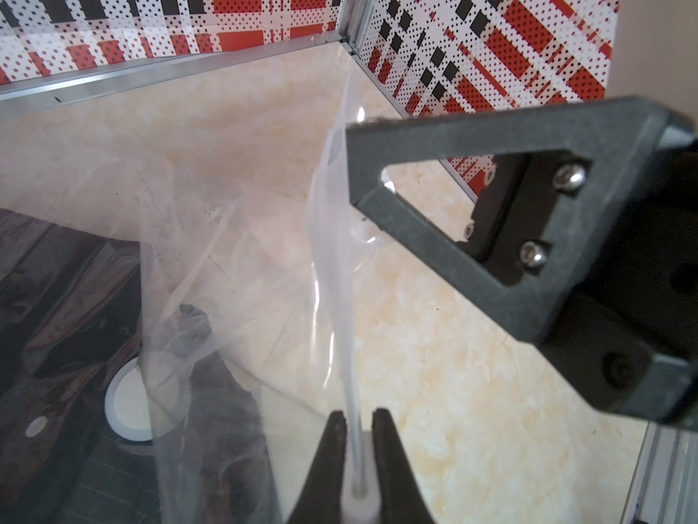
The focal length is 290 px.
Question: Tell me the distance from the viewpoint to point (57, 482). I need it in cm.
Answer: 19.6 cm

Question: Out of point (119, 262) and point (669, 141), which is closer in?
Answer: Point (669, 141)

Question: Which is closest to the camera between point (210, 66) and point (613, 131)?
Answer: Point (613, 131)

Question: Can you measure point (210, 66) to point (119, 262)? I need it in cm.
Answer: 27.4 cm

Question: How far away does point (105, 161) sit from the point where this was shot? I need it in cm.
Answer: 29.9 cm

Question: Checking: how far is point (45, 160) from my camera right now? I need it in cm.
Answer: 28.3 cm

